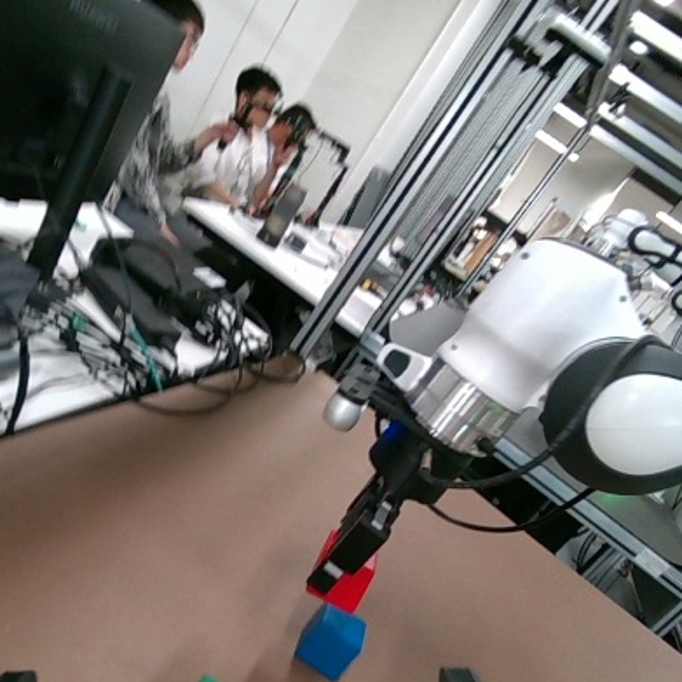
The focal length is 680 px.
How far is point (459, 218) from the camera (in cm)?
143.5
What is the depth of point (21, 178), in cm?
94.1
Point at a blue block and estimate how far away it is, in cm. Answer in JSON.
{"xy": [334, 637], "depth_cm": 62.9}
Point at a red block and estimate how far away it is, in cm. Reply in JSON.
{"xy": [349, 592], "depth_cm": 63.5}
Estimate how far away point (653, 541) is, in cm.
189.9
